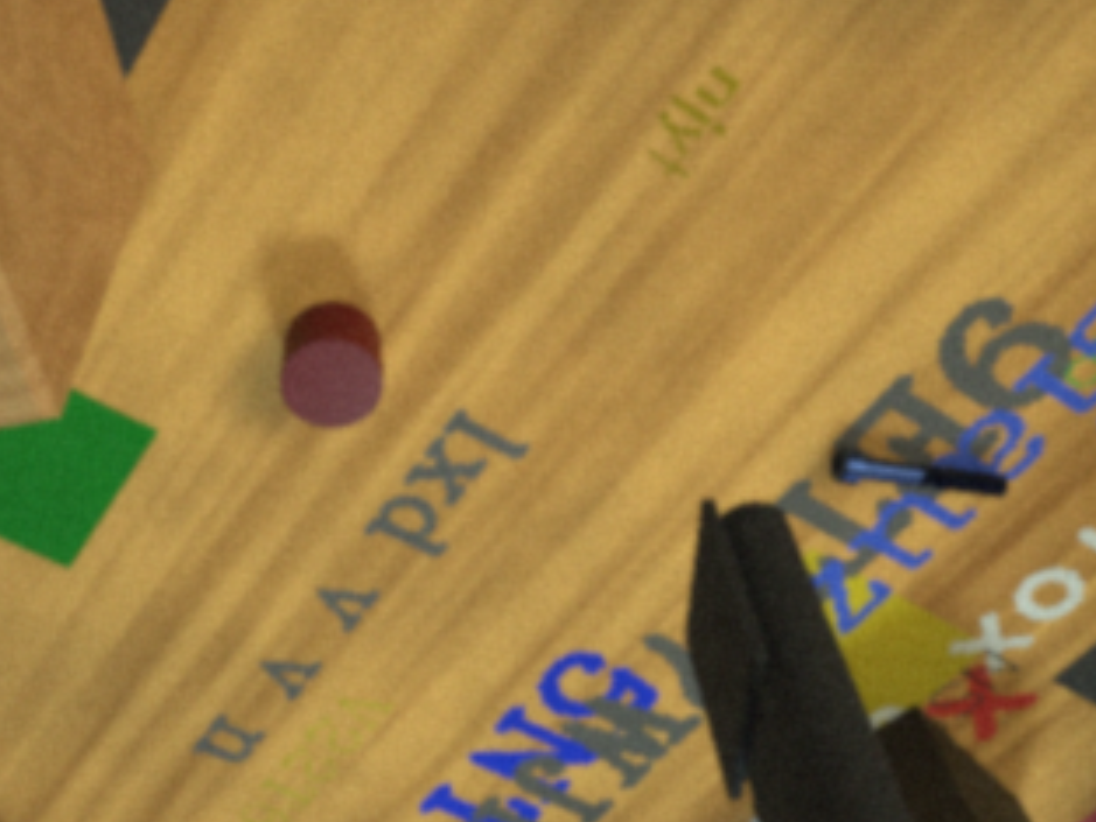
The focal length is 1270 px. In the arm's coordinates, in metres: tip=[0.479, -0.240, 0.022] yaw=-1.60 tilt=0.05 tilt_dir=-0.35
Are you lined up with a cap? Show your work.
Cap: pixel (330, 365)
Spot straight below the gripper: (330, 254)
Gap right in the picture ≈ -0.001 m
Gap up in the picture ≈ -0.012 m
Picture right, in the arm's axes = (cos(yaw), sin(yaw)) = (cos(-1.60), sin(-1.60)) = (-0.029, -1.000)
Picture up, in the arm's axes = (-sin(yaw), cos(yaw)) = (1.000, -0.029)
Move = gap right · picture right + gap up · picture up = -0.001 · (-0.029, -1.000) + (-0.012) · (1.000, -0.029) = (-0.012, 0.001) m
Goal = tip + move = (0.479, -0.240) + (-0.012, 0.001) = (0.467, -0.239) m
Distance to move = √((-0.012)² + 0.001²) = 0.012 m
Lined up (within 0.02 m)? 0.012 < 0.02, so yes
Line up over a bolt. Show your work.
Bolt: pixel (912, 473)
Spot straight below the gripper: (330, 254)
Gap right in the picture ≈ 0.091 m
Gap up in the picture ≈ -0.041 m
Picture right, in the arm's axes = (cos(yaw), sin(yaw)) = (cos(-1.60), sin(-1.60)) = (-0.029, -1.000)
Picture up, in the arm's axes = (-sin(yaw), cos(yaw)) = (1.000, -0.029)
Move = gap right · picture right + gap up · picture up = 0.091 · (-0.029, -1.000) + (-0.041) · (1.000, -0.029) = (-0.044, -0.090) m
Goal = tip + move = (0.479, -0.240) + (-0.044, -0.090) = (0.435, -0.330) m
Distance to move = √((-0.044)² + (-0.090)²) = 0.100 m
Lined up before the move (within 0.02 m)? 0.100 ≥ 0.02, so no
